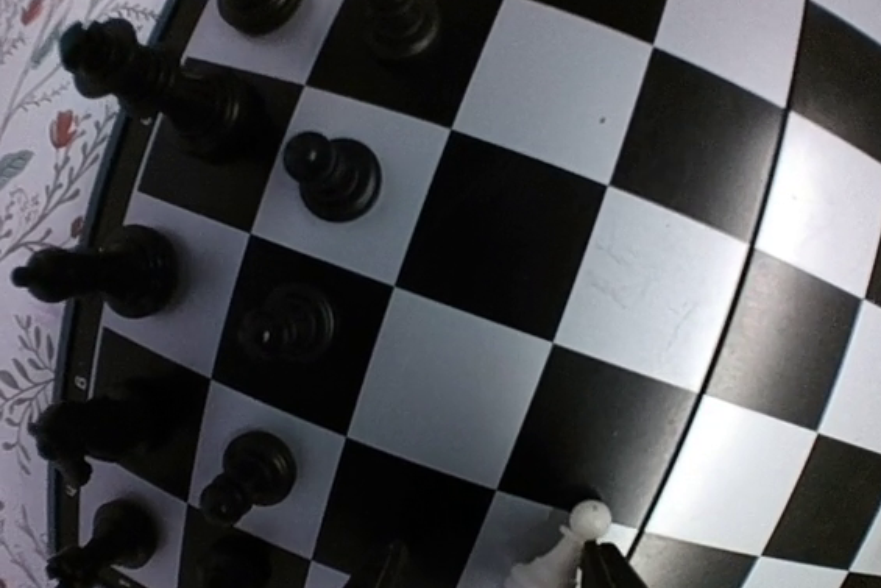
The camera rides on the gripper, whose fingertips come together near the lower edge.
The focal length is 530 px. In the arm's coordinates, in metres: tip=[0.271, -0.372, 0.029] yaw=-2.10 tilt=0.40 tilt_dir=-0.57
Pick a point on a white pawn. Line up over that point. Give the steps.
White pawn: at (541, 585)
Where the gripper would land: (495, 547)
Error right in the picture ≈ 0.009 m
Error up in the picture ≈ -0.005 m
Picture right, in the arm's axes = (cos(yaw), sin(yaw)) = (cos(-2.10), sin(-2.10)) = (-0.505, -0.863)
Picture up, in the arm's axes = (-sin(yaw), cos(yaw)) = (0.863, -0.505)
Move = error right × picture right + error up × picture up = 0.009 × (-0.505, -0.863) + (-0.005) × (0.863, -0.505) = (-0.009, -0.005) m
Goal = tip + move = (0.271, -0.372) + (-0.009, -0.005) = (0.262, -0.377) m
Distance to move = √((-0.009)² + (-0.005)²) = 0.010 m
Already lined up (within 0.02 m)? 0.010 < 0.02, so yes
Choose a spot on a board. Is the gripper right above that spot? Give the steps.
Board: at (660, 269)
Where the gripper would land: (495, 547)
Error right in the picture ≈ 0.032 m
Error up in the picture ≈ 0.057 m
Picture right, in the arm's axes = (cos(yaw), sin(yaw)) = (cos(-2.10), sin(-2.10)) = (-0.505, -0.863)
Picture up, in the arm's axes = (-sin(yaw), cos(yaw)) = (0.863, -0.505)
Move = error right × picture right + error up × picture up = 0.032 × (-0.505, -0.863) + 0.057 × (0.863, -0.505) = (0.033, -0.056) m
Goal = tip + move = (0.271, -0.372) + (0.033, -0.056) = (0.304, -0.428) m
Distance to move = √(0.033² + (-0.056)²) = 0.065 m
Lined up (within 0.02 m)? 0.065 ≥ 0.02, so no
